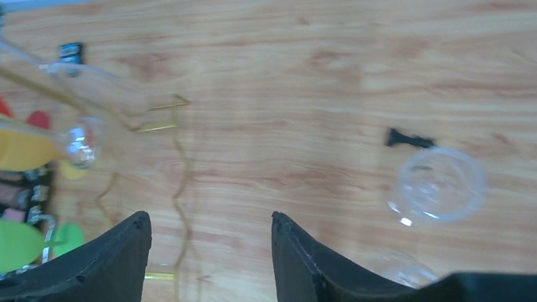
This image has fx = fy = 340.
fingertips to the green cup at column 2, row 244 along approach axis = 15.0 cm
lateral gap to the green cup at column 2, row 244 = left: 30.1 cm
